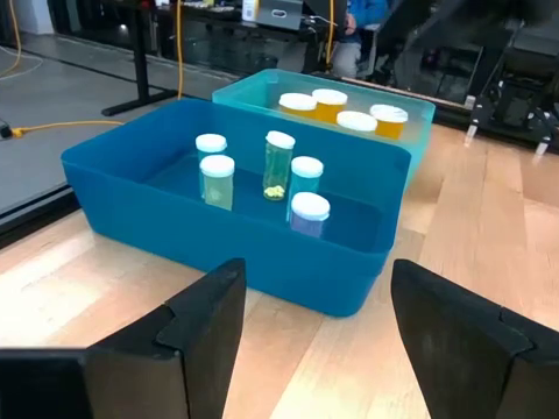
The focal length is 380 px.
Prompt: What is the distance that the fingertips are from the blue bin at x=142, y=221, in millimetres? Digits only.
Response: 213

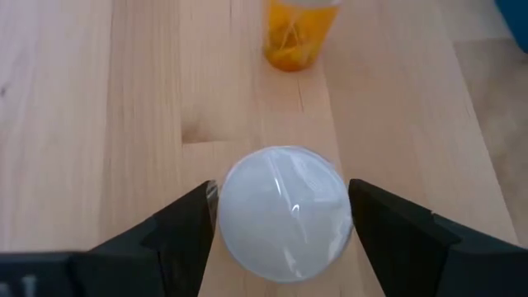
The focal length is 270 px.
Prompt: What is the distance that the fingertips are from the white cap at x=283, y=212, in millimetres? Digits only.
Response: 21

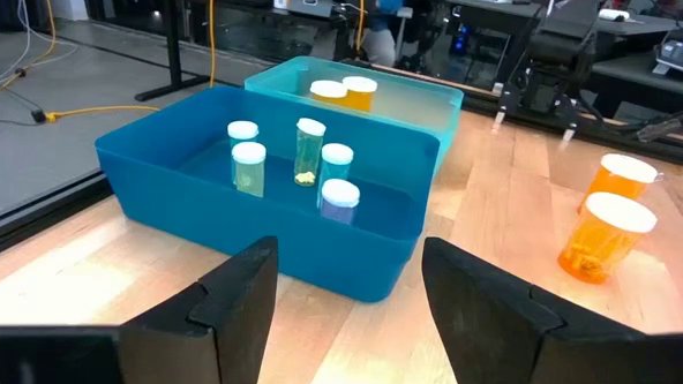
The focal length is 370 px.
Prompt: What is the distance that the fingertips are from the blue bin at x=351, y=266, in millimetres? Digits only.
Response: 148

